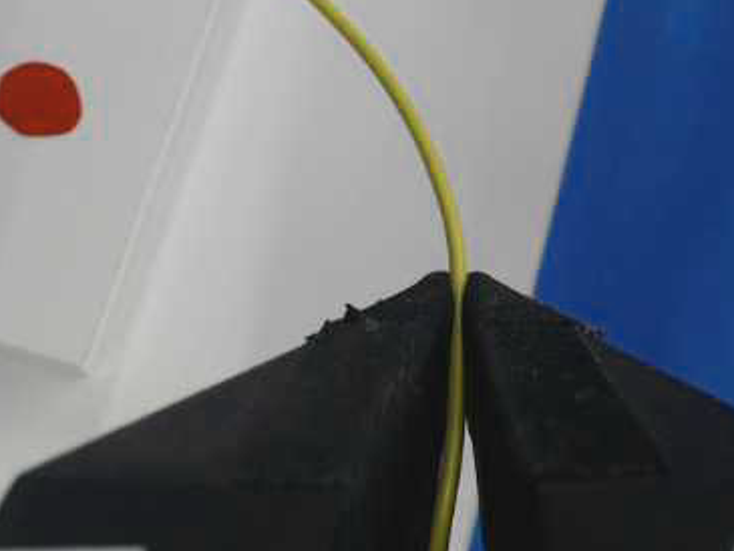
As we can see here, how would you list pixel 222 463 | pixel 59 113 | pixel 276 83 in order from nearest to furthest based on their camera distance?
pixel 222 463
pixel 59 113
pixel 276 83

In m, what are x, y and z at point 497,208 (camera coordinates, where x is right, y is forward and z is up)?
(0.030, 0.291, 0.015)

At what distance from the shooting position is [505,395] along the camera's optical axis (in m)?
0.103

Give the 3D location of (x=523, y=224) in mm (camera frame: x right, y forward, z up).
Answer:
(36, 292, 12)

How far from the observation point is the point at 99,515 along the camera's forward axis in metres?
0.074

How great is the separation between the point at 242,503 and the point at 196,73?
0.671 feet

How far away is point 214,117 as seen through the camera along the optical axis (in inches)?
11.12

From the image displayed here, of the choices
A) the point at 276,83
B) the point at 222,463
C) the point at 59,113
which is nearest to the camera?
the point at 222,463

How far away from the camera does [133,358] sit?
10.51 inches

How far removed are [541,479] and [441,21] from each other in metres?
0.228

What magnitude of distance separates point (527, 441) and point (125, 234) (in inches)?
6.95

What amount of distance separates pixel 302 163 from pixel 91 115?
49 mm

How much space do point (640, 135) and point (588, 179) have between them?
0.72 inches

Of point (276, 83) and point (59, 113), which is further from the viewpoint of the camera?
point (276, 83)

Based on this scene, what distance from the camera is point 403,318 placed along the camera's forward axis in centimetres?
13.1

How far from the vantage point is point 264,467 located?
0.258ft

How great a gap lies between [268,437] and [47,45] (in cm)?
18.9

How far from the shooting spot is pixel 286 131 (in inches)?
11.20

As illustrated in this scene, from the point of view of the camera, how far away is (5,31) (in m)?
0.256

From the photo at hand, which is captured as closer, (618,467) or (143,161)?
(618,467)

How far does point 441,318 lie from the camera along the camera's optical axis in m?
0.143

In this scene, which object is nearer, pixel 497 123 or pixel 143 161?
pixel 143 161

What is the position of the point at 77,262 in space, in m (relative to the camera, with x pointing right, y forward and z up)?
(-0.056, 0.252, 0.003)
